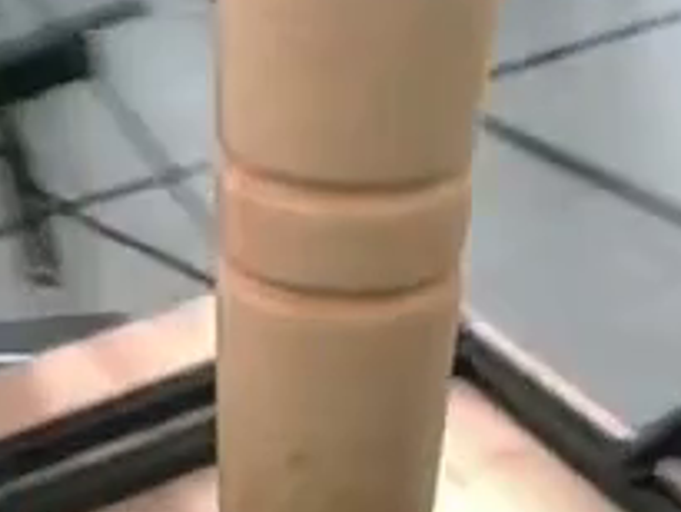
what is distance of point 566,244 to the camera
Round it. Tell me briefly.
Along the camera's viewing axis, point 566,244 is 8 feet out.
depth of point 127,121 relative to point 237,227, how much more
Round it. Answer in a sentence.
From the camera, point 127,121 is more distant than point 237,227 by 11 feet.
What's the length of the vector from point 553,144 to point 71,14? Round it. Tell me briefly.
Straight-line distance, point 553,144 to point 71,14: 7 feet.
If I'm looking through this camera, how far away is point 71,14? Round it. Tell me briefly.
The camera sees point 71,14 at a depth of 3 feet.
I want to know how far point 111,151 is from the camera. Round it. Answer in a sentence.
From the look of it, point 111,151 is 11 feet from the camera.
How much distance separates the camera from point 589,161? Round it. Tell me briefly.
The photo places point 589,161 at a depth of 10 feet.
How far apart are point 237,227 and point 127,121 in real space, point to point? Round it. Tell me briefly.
The straight-line distance between point 237,227 and point 127,121 is 11 feet.
